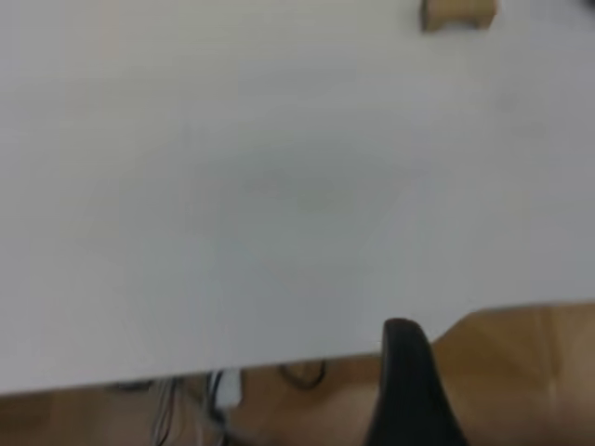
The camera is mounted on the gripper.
### Which is the more faraway one, pixel 296,288 or pixel 541,418?
Pixel 541,418.

### Which is the more faraway one, pixel 198,316 or pixel 547,426?
Pixel 547,426.

### How far away from the viewer does pixel 554,412 sit?
About 1.30 m.

### Is pixel 348,400 out past 0.78 m from the camera?
Yep.

### Distance of pixel 104,415 from camera < 3.3 m?
Yep.

